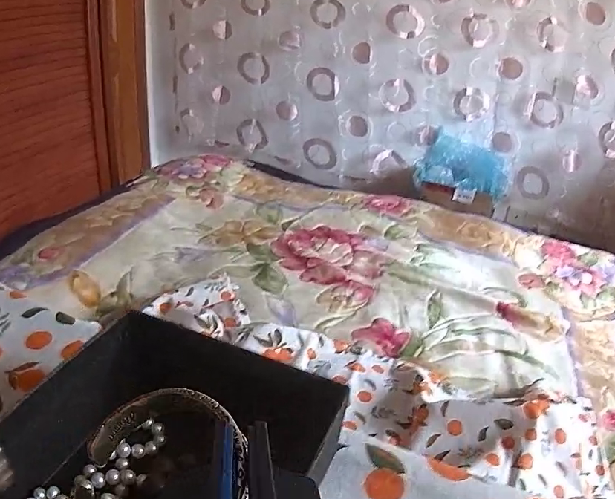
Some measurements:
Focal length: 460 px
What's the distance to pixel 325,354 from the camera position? around 69.4cm
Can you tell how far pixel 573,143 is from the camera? around 164.3cm
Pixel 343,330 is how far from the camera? around 78.4cm
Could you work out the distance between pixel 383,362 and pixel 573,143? around 150.9cm
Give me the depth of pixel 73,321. around 30.4cm
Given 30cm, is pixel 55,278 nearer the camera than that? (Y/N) N
